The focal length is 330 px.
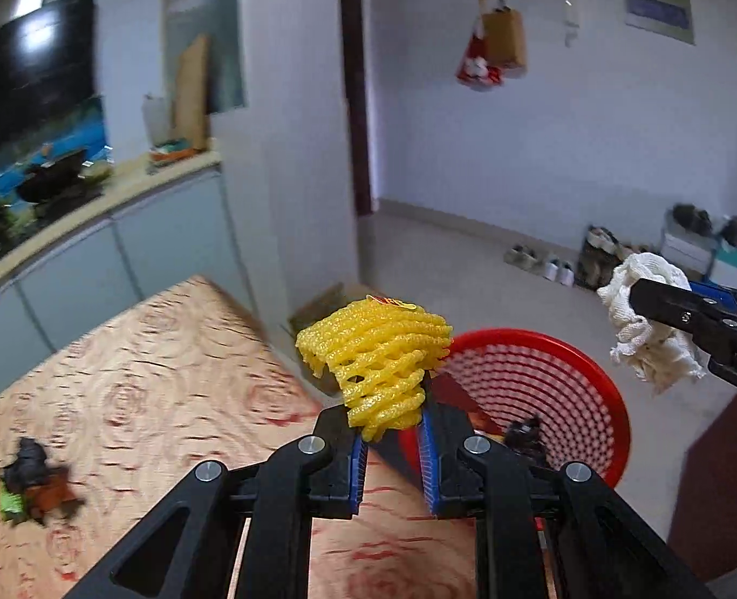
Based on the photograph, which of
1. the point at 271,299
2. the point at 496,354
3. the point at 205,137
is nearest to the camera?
the point at 496,354

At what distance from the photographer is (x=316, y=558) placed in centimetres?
15.4

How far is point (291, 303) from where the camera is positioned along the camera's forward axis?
103.5cm

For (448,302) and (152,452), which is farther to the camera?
(448,302)

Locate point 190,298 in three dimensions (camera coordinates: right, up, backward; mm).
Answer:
(-239, 2, -400)

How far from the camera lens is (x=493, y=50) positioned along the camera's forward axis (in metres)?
1.265

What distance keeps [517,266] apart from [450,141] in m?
0.861

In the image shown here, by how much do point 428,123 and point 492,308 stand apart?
125.2cm

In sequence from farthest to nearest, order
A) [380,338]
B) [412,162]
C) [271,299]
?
[412,162]
[271,299]
[380,338]

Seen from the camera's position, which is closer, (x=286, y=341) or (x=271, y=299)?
(x=271, y=299)

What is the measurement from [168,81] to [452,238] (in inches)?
70.86

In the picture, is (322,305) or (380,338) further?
(322,305)

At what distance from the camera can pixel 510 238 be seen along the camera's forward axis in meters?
1.876

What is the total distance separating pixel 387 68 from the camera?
1808 mm

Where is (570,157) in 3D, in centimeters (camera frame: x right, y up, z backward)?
(104.1, 75.1, -139.2)

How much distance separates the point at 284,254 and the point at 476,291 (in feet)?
3.125

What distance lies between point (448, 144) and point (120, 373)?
2.025 m

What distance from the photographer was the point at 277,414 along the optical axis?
0.816 ft

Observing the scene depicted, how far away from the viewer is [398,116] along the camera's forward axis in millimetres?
1965

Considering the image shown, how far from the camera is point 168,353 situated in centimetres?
31.3

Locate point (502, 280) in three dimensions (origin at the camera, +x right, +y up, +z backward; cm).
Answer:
(66.7, 9.4, -157.4)

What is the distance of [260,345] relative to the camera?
1.044ft

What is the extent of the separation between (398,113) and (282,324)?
1.634 metres
